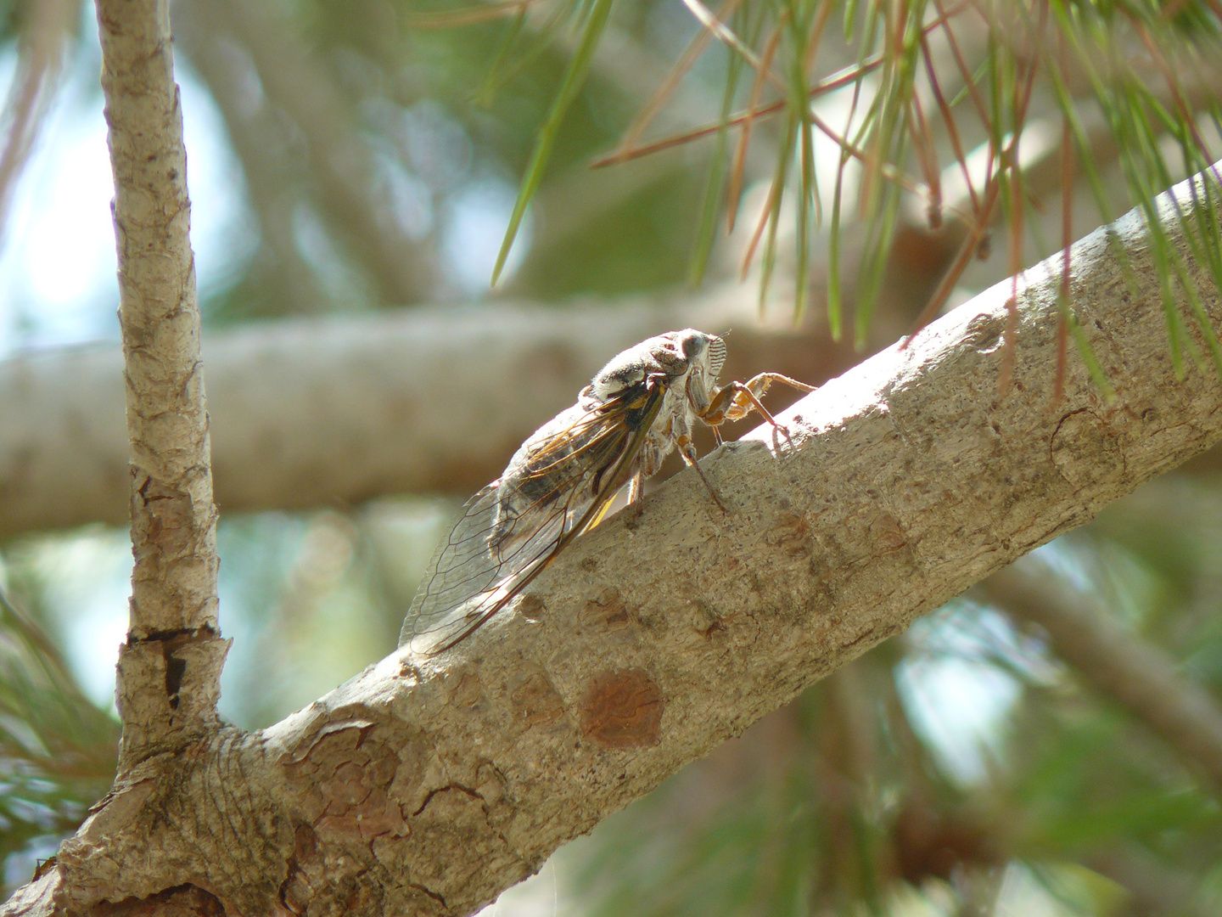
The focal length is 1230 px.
Tell me the actual length of the cicada at (x=575, y=478). 3.8 cm.
What is the distance between the camera and the cicada at (x=575, y=478)? 10.7 cm.
